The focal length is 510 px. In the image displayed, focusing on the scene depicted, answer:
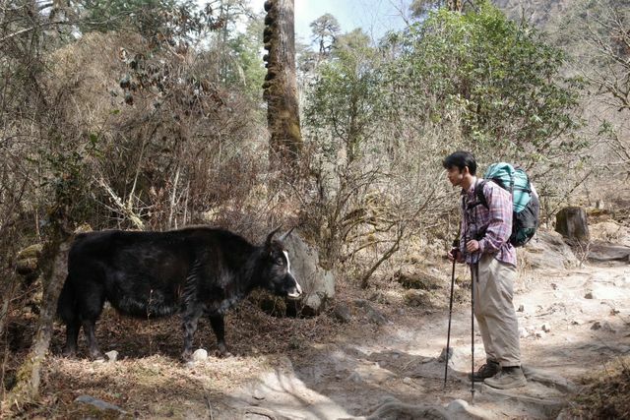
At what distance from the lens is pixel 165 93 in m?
8.03

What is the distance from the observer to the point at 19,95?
267 inches

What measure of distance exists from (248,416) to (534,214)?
11.7 ft

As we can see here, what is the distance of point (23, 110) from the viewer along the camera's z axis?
677 cm

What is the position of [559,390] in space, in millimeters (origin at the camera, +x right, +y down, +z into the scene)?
(2444, 1810, 5070)

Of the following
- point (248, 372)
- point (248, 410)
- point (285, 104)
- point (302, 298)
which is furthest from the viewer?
point (285, 104)

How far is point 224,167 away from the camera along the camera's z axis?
8.70 m

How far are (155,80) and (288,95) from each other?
4532 millimetres

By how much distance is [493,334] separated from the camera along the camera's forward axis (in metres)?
5.27

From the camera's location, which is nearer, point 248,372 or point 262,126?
point 248,372

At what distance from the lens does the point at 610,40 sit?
15.8 m

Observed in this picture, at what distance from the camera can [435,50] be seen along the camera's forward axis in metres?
11.9

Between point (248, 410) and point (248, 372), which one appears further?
point (248, 372)

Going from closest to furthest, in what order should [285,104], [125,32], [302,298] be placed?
[302,298] < [125,32] < [285,104]

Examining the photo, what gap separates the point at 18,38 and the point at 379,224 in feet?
22.7

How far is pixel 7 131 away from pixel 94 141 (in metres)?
1.34

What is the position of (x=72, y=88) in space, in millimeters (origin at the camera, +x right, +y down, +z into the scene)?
(-4090, -2058, 8555)

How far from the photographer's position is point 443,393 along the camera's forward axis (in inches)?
216

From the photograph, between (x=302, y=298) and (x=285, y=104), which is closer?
(x=302, y=298)

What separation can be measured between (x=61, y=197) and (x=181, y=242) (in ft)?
5.66

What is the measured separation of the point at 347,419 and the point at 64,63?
32.9 ft

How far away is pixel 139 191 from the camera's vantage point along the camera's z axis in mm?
8773

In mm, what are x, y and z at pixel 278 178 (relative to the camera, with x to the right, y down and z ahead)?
(-659, -562, 9055)
